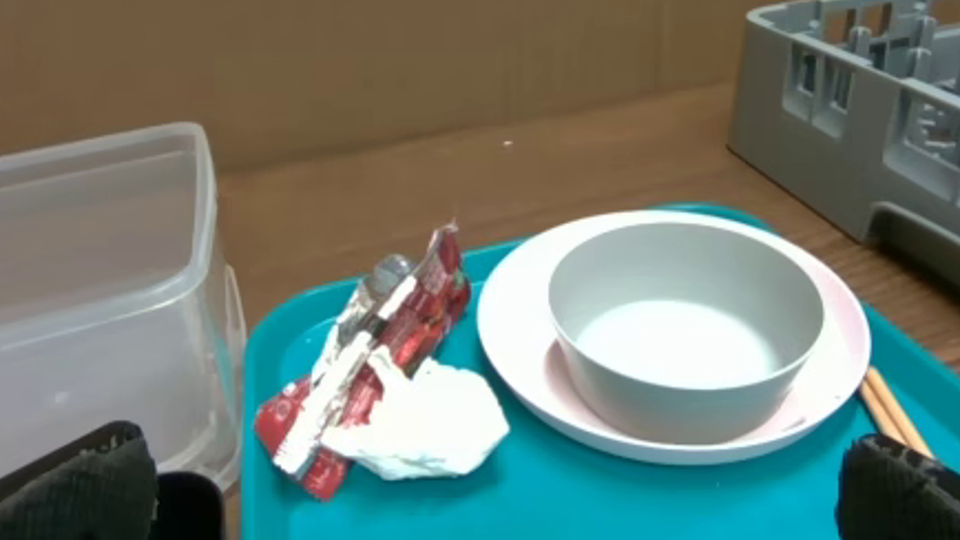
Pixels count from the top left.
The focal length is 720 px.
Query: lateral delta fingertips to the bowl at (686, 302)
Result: 10 cm to the right
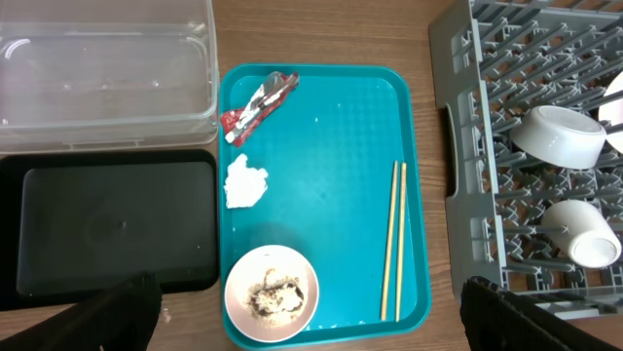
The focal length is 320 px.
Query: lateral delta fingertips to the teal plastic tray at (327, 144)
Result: 2 cm to the right
